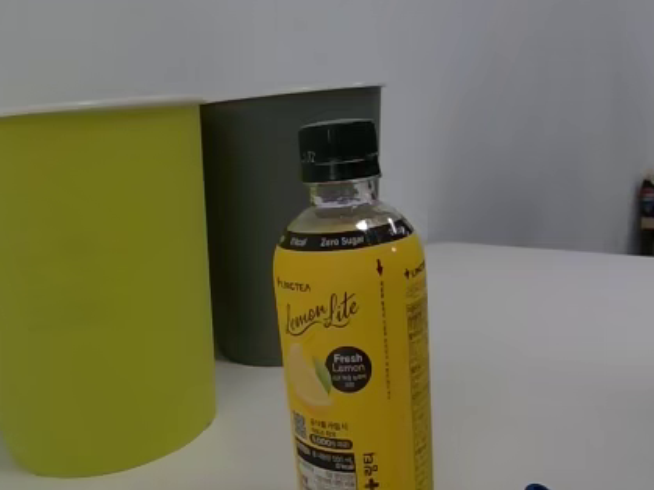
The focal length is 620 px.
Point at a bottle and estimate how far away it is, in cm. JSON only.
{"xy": [350, 291], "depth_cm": 22.9}
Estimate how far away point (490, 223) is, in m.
1.073
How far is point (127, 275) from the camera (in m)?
0.371
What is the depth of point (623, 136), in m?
1.469
